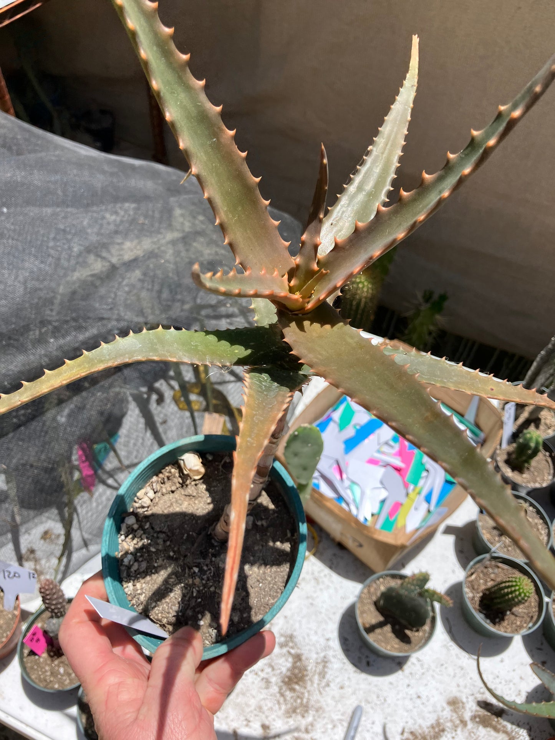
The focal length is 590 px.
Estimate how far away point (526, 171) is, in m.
0.720
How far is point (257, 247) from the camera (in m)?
0.342
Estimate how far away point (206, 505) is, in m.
0.525
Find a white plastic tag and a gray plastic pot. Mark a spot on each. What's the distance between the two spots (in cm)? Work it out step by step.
White plastic tag: pixel (126, 617), depth ~ 43.9 cm
Gray plastic pot: pixel (369, 639), depth ~ 57.7 cm
Difference across the image ~ 21.8 cm
Depth difference = 57.7 - 43.9 = 13.8 cm
Distance = sqrt(difference across the image**2 + depth difference**2) = sqrt(21.8**2 + 13.8**2) = 25.8 cm
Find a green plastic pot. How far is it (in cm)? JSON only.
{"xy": [142, 481], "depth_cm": 51.8}
